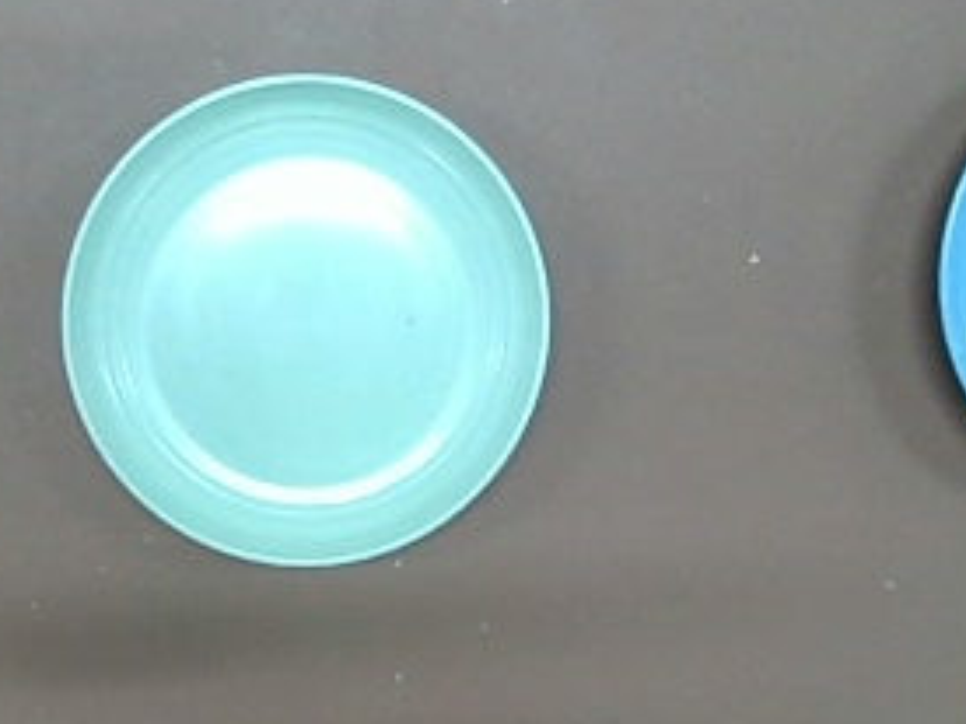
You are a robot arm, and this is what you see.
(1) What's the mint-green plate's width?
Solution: approx. 19.9 centimetres
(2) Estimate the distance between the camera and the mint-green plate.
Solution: approx. 56.9 centimetres
